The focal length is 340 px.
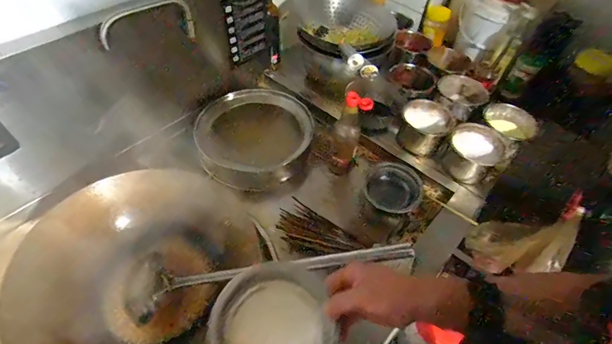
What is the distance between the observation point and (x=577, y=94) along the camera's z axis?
0.98 meters

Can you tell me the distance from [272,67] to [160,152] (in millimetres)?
445

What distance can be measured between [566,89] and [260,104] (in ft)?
2.88

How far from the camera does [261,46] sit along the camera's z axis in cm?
100.8

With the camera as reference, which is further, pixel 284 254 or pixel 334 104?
pixel 334 104

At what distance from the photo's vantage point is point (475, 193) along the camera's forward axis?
2.636 feet

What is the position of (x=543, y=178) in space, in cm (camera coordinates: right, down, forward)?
(53.4, 1.5, 75.2)

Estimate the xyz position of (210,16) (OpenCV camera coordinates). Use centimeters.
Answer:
(-24.1, -39.2, 84.8)

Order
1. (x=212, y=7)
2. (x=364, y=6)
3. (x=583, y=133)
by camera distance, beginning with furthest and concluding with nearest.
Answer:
(x=364, y=6)
(x=212, y=7)
(x=583, y=133)

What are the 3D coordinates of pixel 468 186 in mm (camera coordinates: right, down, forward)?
(389, 34, 804)

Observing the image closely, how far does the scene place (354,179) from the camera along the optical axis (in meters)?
0.85

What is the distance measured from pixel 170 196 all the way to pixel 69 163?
0.28m

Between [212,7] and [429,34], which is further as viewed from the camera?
[429,34]

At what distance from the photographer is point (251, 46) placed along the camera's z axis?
991 millimetres

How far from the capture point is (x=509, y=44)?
89.6 centimetres

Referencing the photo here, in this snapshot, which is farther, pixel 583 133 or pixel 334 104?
pixel 334 104

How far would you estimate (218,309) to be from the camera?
0.40 metres

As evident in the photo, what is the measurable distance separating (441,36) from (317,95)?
0.42 meters

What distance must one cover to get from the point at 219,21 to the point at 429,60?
61.2 centimetres

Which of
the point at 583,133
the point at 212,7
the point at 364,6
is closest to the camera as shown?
the point at 583,133

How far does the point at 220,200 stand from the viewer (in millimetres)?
722

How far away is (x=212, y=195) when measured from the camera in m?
0.72

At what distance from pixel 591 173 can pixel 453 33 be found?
0.54 meters
